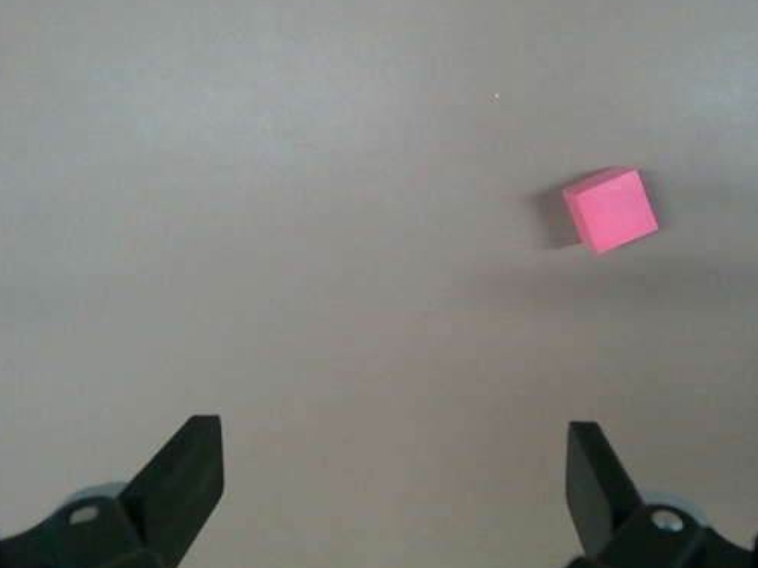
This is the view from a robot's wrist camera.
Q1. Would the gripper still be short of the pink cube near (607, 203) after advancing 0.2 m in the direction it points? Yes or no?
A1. yes

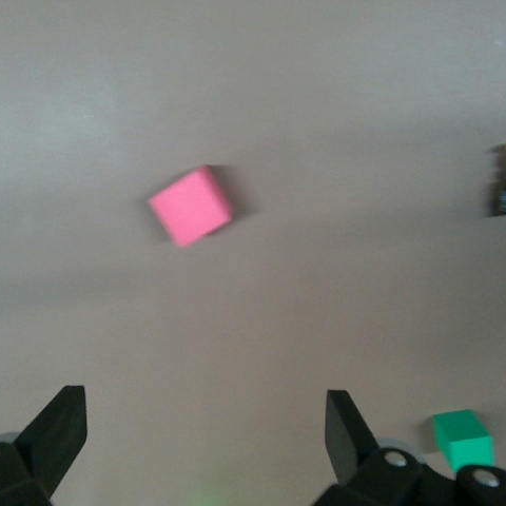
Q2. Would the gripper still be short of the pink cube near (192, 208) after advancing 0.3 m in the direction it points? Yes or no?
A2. no

